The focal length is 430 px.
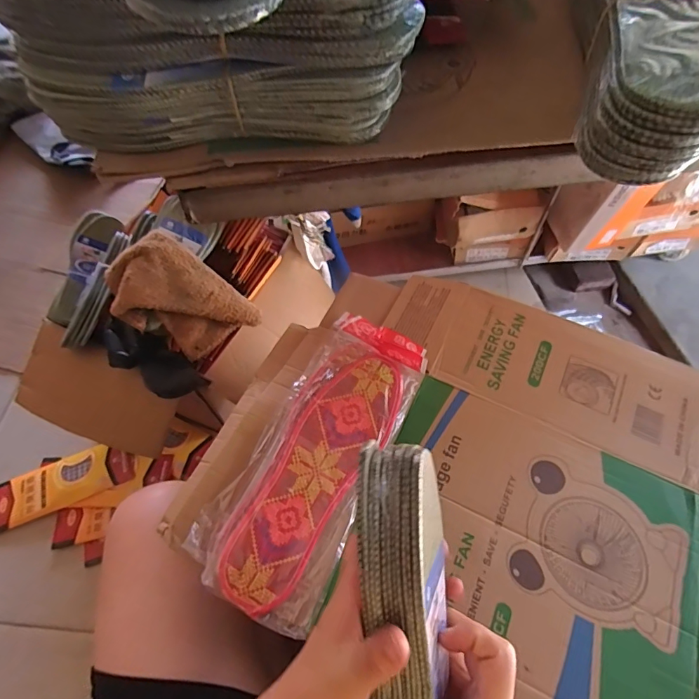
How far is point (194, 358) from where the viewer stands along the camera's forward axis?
0.65 metres

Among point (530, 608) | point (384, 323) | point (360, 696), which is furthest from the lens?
point (384, 323)

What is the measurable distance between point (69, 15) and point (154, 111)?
0.05m

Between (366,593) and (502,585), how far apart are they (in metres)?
0.19

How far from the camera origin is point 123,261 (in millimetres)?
615

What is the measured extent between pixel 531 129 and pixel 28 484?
107.8cm

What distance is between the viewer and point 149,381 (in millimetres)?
642

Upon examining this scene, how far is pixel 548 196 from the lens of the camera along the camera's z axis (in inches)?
33.15

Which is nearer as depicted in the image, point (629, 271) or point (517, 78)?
point (517, 78)

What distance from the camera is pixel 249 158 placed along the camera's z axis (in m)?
0.27

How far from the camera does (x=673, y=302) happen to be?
111.1 cm

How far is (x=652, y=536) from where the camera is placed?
398 millimetres

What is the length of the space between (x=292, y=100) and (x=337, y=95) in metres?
0.03

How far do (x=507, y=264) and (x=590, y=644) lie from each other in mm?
849

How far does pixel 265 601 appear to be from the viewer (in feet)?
1.14

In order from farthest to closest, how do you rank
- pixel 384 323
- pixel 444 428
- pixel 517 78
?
pixel 384 323 → pixel 444 428 → pixel 517 78

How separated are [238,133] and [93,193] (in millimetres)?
1360

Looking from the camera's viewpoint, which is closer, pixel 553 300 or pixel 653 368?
pixel 653 368

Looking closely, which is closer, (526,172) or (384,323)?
(526,172)

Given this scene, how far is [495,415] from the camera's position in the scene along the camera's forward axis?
0.46m

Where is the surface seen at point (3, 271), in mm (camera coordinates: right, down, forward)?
(-913, -204, 1130)

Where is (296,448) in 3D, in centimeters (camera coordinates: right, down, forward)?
(-5.0, 9.3, 40.5)

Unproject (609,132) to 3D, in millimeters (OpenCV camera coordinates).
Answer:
(137, -114, 225)
